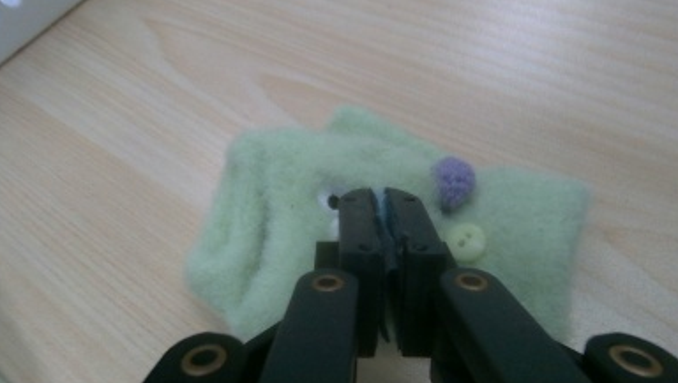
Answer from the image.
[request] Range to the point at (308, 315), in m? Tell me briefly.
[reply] The point at (308, 315) appears at a camera distance of 0.061 metres.
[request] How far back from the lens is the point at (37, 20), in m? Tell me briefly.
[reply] Relative to the camera, the point at (37, 20) sits at a depth of 0.206 metres.
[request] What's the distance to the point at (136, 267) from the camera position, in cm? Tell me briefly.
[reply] The range from the camera to the point at (136, 267) is 14.0 centimetres.
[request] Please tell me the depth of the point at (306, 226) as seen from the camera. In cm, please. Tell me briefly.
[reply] The point at (306, 226) lies at roughly 11.5 centimetres from the camera.
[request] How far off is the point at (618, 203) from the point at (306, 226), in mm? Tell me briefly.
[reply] The real-world distance between the point at (306, 226) and the point at (618, 203) is approximately 105 millimetres.
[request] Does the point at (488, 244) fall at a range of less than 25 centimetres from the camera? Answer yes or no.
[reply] Yes.
